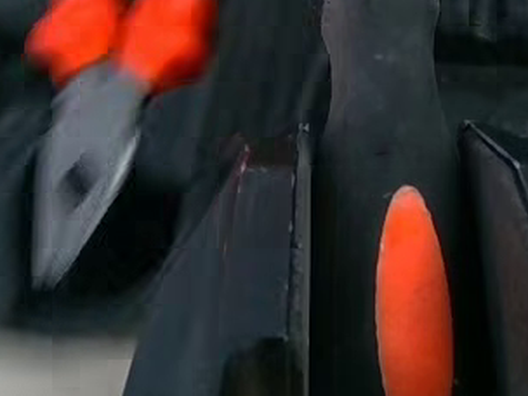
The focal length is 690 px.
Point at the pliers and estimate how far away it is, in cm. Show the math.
Pixel: (112, 52)
Edges: (46, 15), (206, 64)
Apparent size = √((206 - 46)² + (64 - 15)²) = 167 px
Real size ≈ 3.9 cm
Depth = focal length · real size / apparent size = 690 · 3.9 / 167 = 16.1 cm
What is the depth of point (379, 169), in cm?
8.3
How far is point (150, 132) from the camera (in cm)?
14.3
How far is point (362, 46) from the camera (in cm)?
9.5
